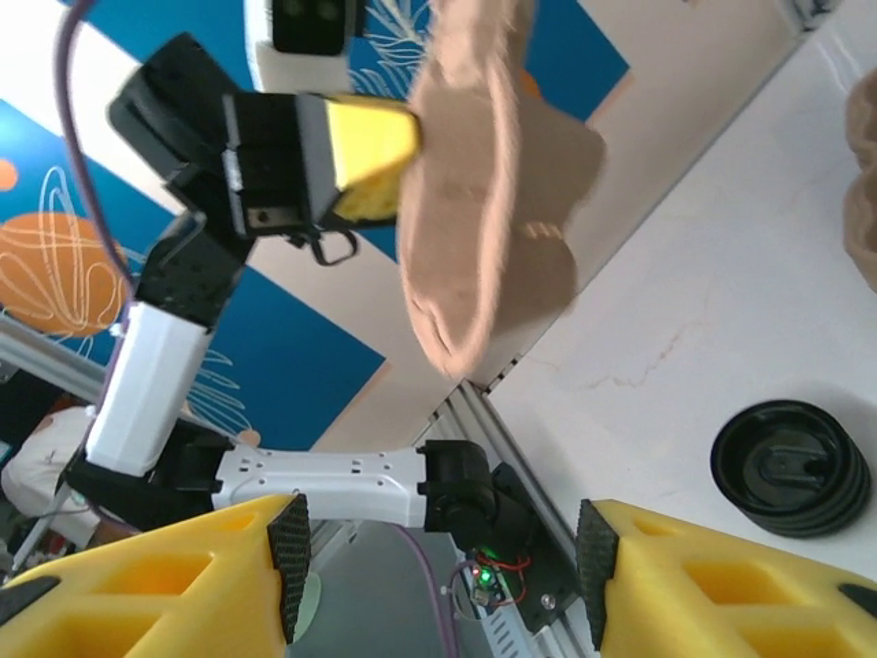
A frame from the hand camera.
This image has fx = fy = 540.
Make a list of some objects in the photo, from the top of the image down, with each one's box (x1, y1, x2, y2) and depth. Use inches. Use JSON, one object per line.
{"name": "brown fabric item", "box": [399, 0, 606, 377], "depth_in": 7.9}
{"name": "brown fabric item", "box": [844, 70, 877, 292], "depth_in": 15.0}
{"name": "black round lid", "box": [711, 400, 870, 537], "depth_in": 14.8}

